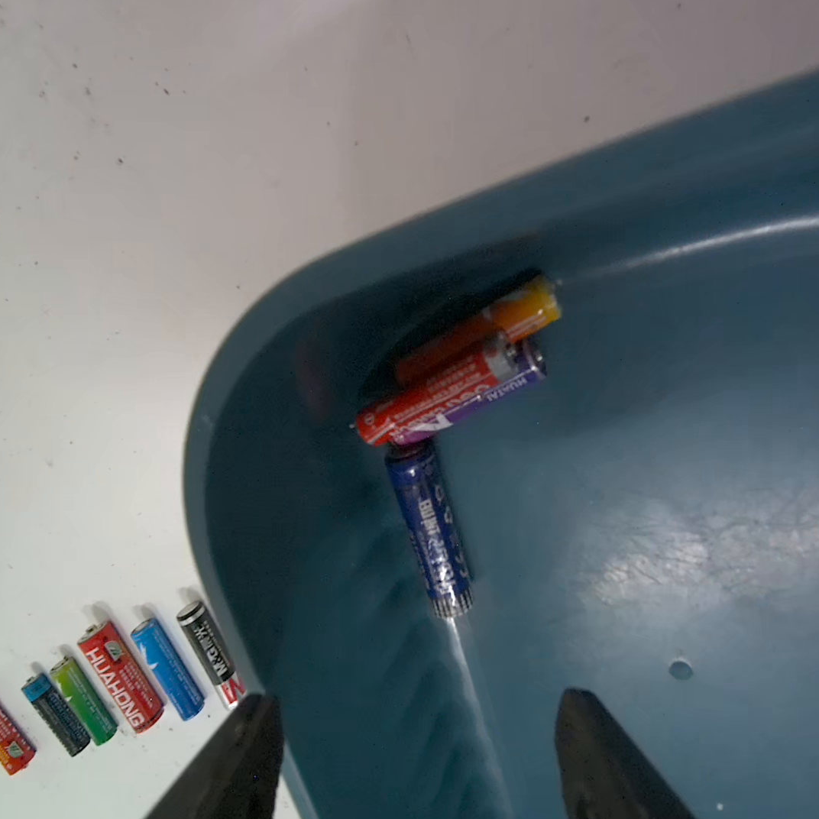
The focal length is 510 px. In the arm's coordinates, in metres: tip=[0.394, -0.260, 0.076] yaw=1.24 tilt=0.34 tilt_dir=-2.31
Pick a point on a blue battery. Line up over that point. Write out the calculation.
Blue battery: pixel (432, 529)
Spot straight below the gripper: (491, 538)
Offset right in the picture ≈ -0.016 m
Offset up in the picture ≈ 0.005 m
Picture right, in the arm's axes = (cos(yaw), sin(yaw)) = (cos(1.24), sin(1.24)) = (0.325, 0.946)
Picture up, in the arm's axes = (-sin(yaw), cos(yaw)) = (-0.946, 0.325)
Move = offset right * picture right + offset up * picture up = -0.016 * (0.325, 0.946) + 0.005 * (-0.946, 0.325) = (-0.010, -0.014) m
New position = tip + move = (0.394, -0.260) + (-0.010, -0.014) = (0.384, -0.274) m
Length of the move = sqrt((-0.010)^2 + (-0.014)^2) = 0.017 m
Lined up to begin with (within 0.02 m)? 0.017 < 0.02, so yes
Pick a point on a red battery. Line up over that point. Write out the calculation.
Red battery: pixel (443, 403)
Spot straight below the gripper: (491, 538)
Offset right in the picture ≈ -0.011 m
Offset up in the picture ≈ 0.043 m
Picture right, in the arm's axes = (cos(yaw), sin(yaw)) = (cos(1.24), sin(1.24)) = (0.325, 0.946)
Picture up, in the arm's axes = (-sin(yaw), cos(yaw)) = (-0.946, 0.325)
Move = offset right * picture right + offset up * picture up = -0.011 * (0.325, 0.946) + 0.043 * (-0.946, 0.325) = (-0.044, 0.004) m
New position = tip + move = (0.394, -0.260) + (-0.044, 0.004) = (0.350, -0.256) m
Length of the move = sqrt((-0.044)^2 + 0.004^2) = 0.044 m
Lined up to begin with (within 0.02 m)? 0.044 >= 0.02, so no
